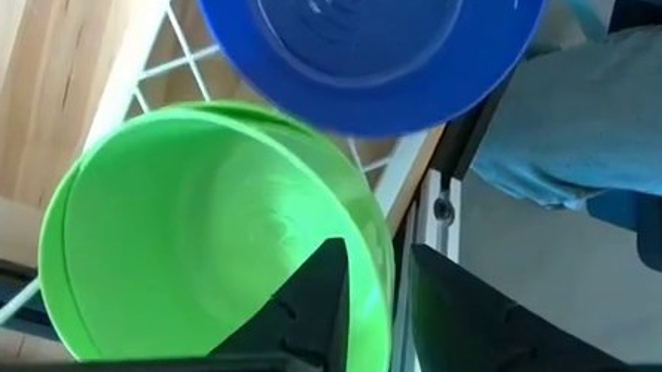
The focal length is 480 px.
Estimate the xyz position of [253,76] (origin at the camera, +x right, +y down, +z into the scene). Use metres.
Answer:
(-0.026, -0.037, 0.162)

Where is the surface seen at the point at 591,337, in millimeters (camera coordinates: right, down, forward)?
(689, 399, 1258)

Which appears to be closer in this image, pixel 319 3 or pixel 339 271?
pixel 339 271

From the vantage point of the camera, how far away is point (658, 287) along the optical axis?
1.246m

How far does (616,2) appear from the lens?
0.536 metres

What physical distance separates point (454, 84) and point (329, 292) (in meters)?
0.125

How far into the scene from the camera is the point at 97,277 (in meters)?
0.168

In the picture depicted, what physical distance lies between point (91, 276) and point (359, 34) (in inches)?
5.36

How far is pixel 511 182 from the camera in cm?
51.5

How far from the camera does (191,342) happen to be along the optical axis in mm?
181

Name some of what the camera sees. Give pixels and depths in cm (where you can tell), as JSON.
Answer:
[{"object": "blue-violet bowl", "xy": [366, 3], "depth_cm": 19.5}, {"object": "green bowl", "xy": [210, 256]}]

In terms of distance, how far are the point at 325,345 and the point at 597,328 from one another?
4.679 feet

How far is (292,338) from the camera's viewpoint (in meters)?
0.064

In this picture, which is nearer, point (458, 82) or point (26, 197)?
point (458, 82)

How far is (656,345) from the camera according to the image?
1.303 meters

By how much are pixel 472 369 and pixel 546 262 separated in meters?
1.223

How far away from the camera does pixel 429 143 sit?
228mm
